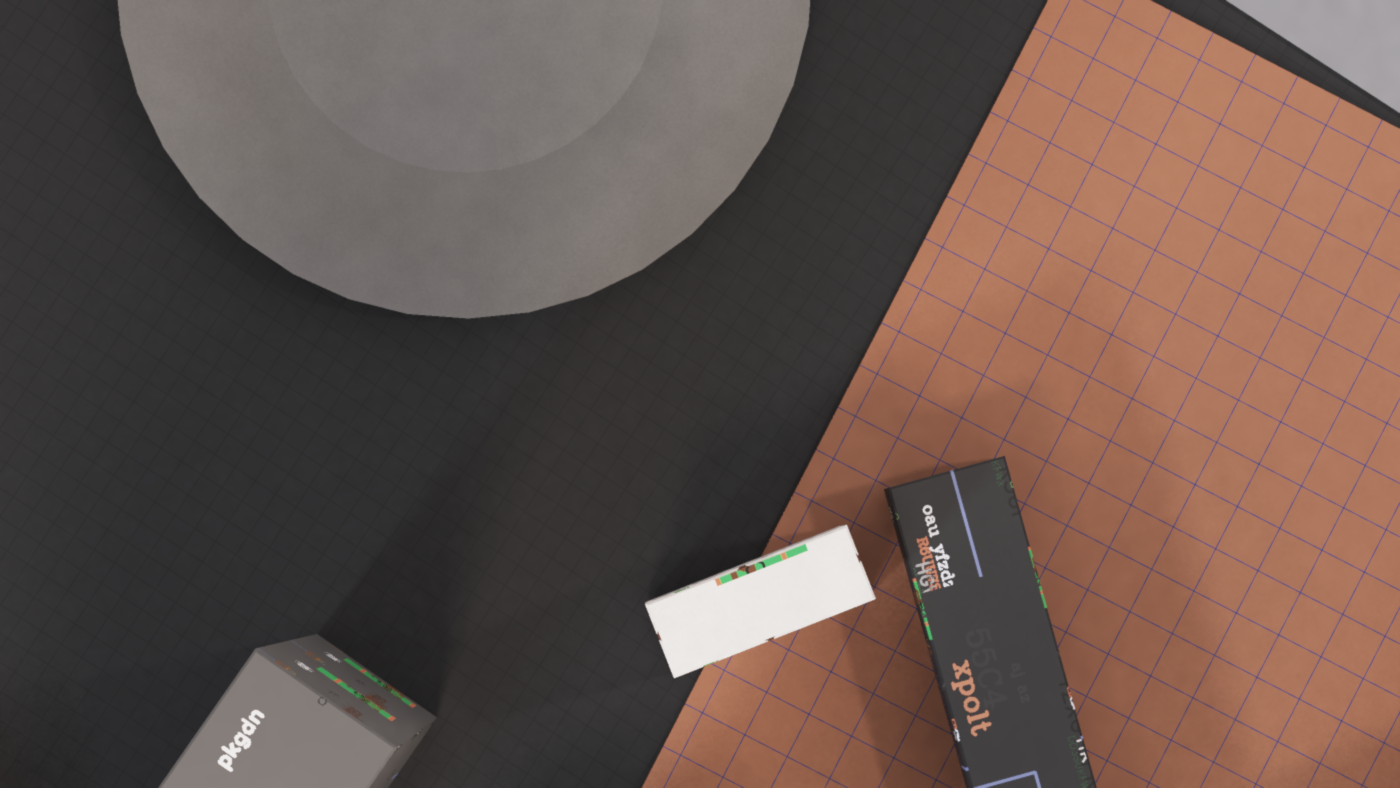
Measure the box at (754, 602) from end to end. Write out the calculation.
Physical span ≈ 7.3 cm
Opposite edges: (659, 640), (860, 561)
Apparent span = √((860 − 659)² + (640 − 561)²) = 216 px
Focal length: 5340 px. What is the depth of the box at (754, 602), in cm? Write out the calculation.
Depth = focal length × physical span ÷ apparent span = 5340 × 7.3 ÷ 216 = 180.5 cm
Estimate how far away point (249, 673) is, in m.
1.592
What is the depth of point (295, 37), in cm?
188.5
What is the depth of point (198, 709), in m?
1.882
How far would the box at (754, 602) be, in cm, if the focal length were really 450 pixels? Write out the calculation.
Depth = focal length × physical span ÷ apparent span = 450 × 7.3 ÷ 216 = 15.2 cm
